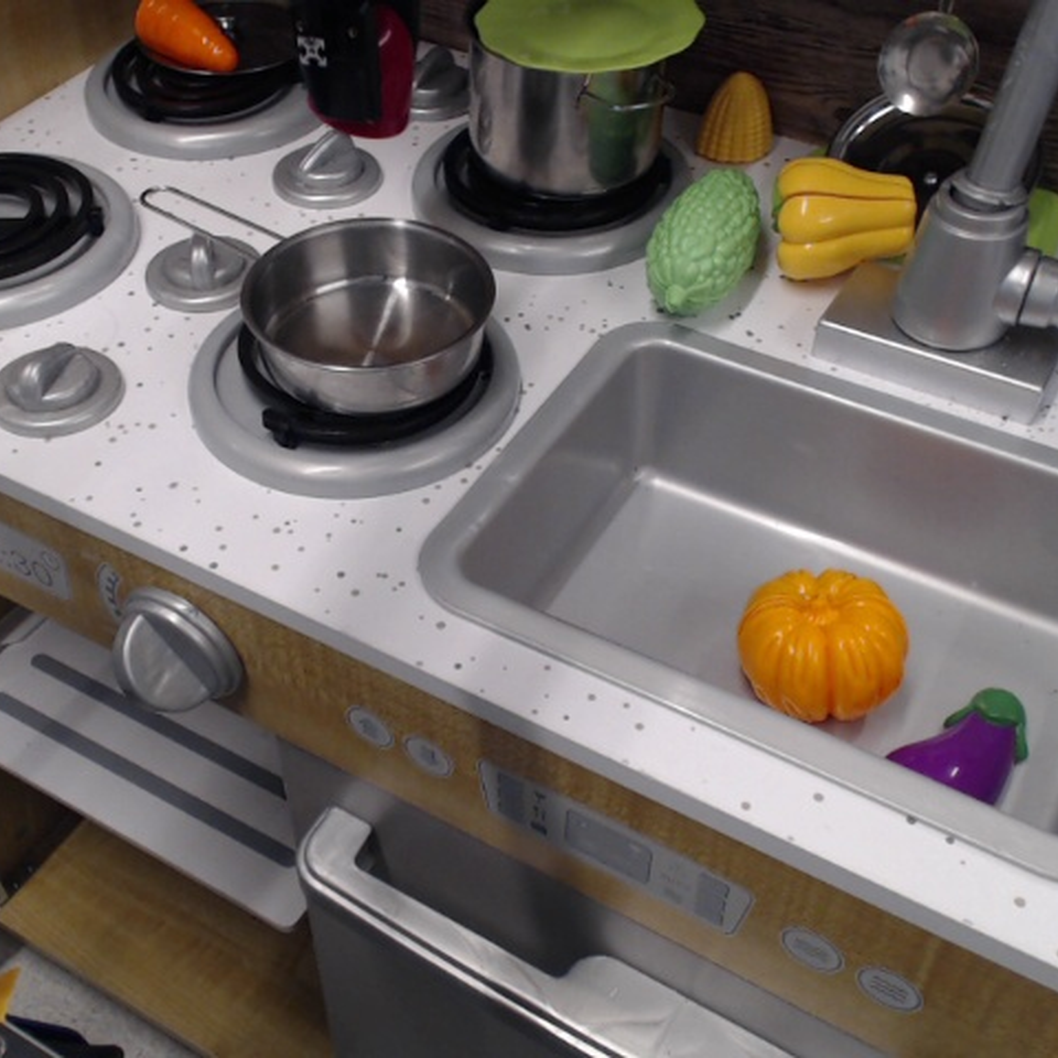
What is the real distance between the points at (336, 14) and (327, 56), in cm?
1.6
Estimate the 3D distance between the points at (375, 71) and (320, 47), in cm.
3.1
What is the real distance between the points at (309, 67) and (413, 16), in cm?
7.9
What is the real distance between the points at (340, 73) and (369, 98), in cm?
1.5
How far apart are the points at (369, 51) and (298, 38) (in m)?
0.026
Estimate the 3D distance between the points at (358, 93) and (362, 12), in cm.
3.4
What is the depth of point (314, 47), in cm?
47.0
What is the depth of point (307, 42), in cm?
47.1
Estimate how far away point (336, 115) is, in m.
0.514
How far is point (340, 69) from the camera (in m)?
0.489
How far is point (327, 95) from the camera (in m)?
0.508
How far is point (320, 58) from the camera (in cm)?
47.2
